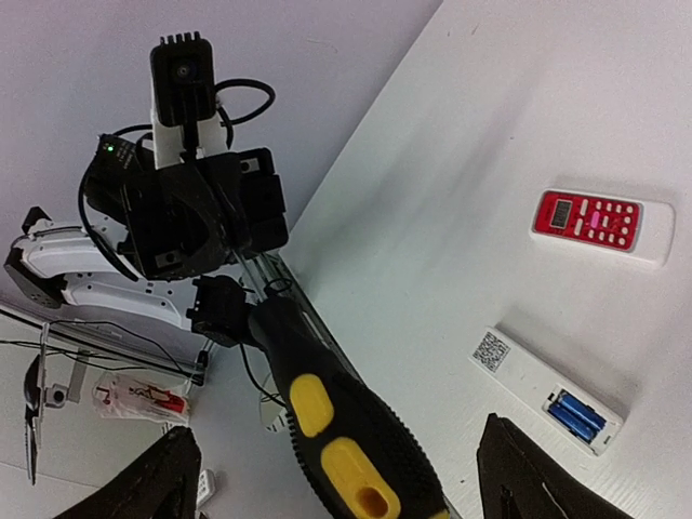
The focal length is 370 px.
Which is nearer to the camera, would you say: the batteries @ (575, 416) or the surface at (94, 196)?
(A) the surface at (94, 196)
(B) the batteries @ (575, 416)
(B) the batteries @ (575, 416)
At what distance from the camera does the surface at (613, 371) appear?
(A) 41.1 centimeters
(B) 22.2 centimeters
(B) 22.2 centimeters
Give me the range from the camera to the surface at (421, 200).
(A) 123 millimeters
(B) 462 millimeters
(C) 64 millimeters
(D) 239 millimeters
(B) 462 millimeters
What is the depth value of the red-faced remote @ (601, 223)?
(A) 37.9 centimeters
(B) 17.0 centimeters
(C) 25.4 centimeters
(C) 25.4 centimeters
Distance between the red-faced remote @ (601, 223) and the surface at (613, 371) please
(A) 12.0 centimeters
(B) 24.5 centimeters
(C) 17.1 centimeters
(A) 12.0 centimeters
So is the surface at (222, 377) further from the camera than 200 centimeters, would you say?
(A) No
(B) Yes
(A) No
